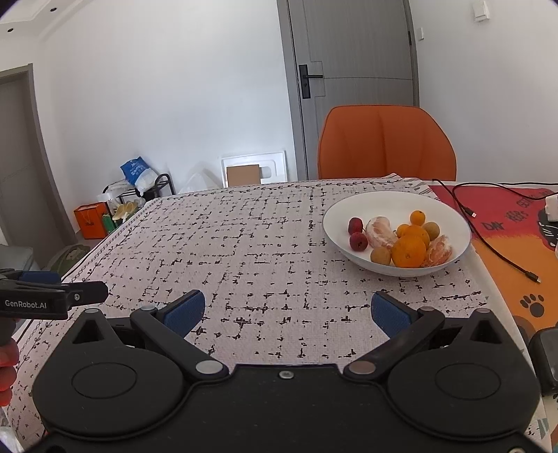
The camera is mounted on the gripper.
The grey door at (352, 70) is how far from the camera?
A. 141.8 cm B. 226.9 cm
A. 141.8 cm
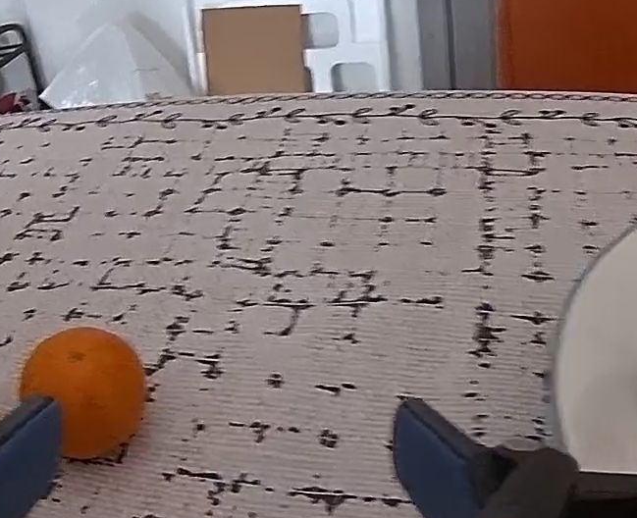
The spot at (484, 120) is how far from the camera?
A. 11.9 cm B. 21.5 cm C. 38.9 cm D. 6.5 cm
C. 38.9 cm
